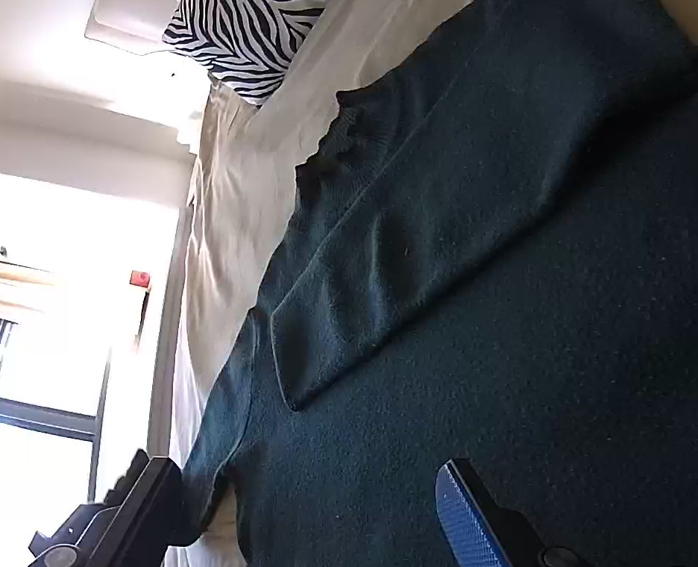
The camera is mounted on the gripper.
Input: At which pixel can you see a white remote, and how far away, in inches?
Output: I don't see the white remote anywhere in the frame.
Input: how far away is the spot at (49, 388) from the camera in this shot
(Unit: inches)
Output: Approx. 80.9 in
